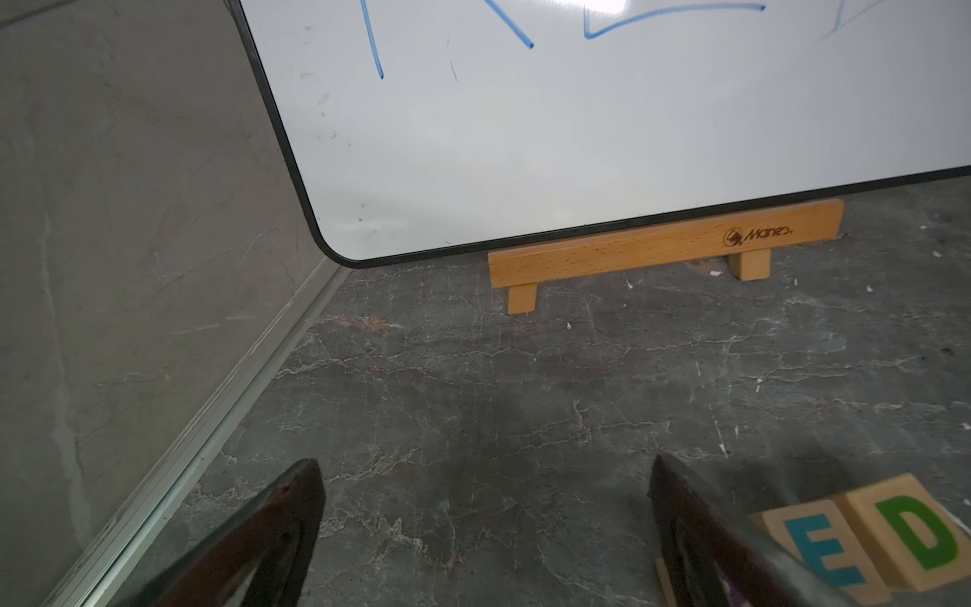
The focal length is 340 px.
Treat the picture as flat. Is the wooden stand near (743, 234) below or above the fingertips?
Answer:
Above.
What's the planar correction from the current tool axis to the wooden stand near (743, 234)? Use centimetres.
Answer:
Right 14.1 centimeters and up 3.0 centimeters.
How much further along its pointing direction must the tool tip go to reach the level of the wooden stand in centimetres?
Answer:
11.5 centimeters.
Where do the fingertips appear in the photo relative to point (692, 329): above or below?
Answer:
Below.
